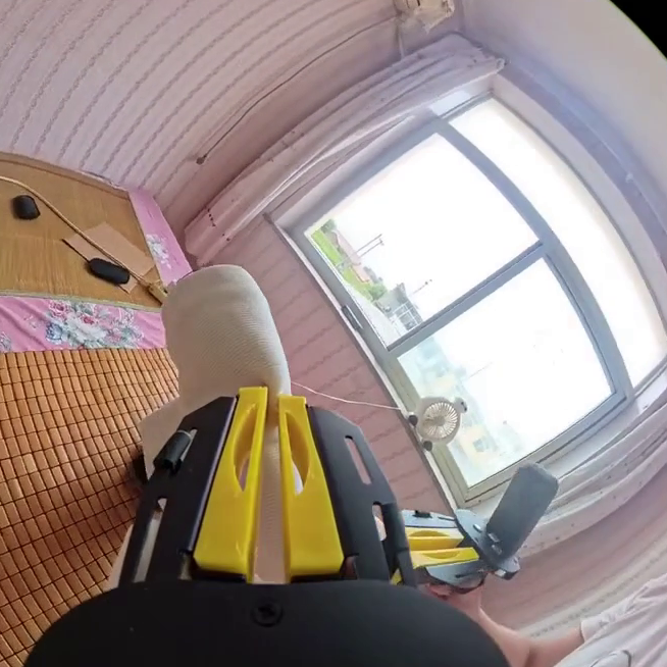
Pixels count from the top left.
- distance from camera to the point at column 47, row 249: 58.5 centimeters
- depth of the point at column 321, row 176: 155.0 centimeters
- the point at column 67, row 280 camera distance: 60.7 centimeters
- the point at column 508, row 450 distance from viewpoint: 148.8 centimeters
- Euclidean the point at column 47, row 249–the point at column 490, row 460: 228.6 centimeters
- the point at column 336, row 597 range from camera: 4.1 centimeters
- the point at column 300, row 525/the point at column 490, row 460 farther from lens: the point at column 490, row 460
